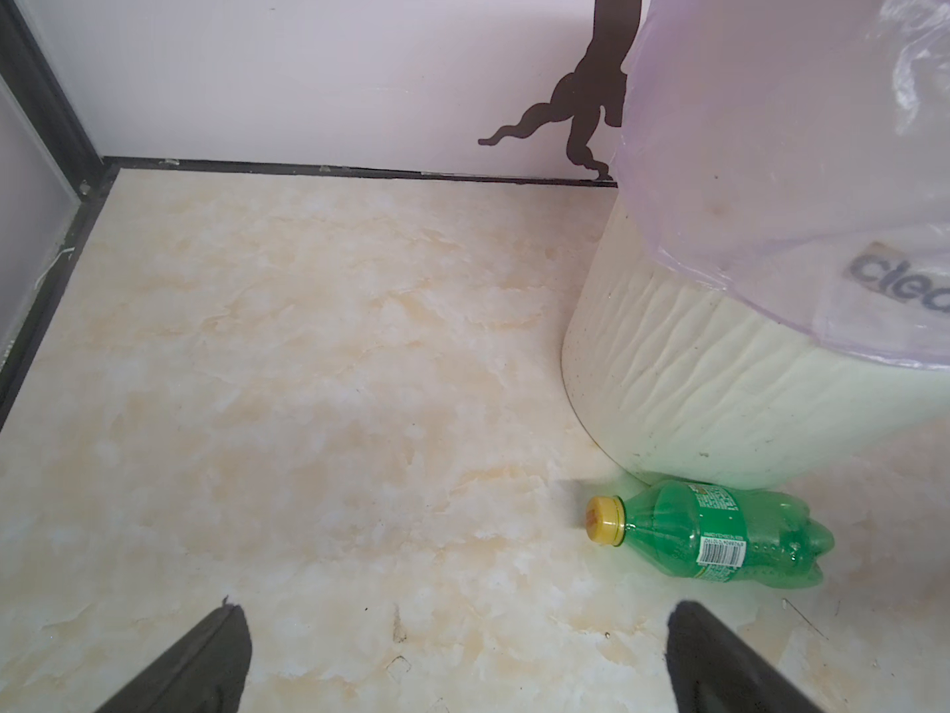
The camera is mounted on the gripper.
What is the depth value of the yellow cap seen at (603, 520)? 12.0 inches
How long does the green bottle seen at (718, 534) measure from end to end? 6.4 inches
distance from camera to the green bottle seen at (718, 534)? 11.5 inches
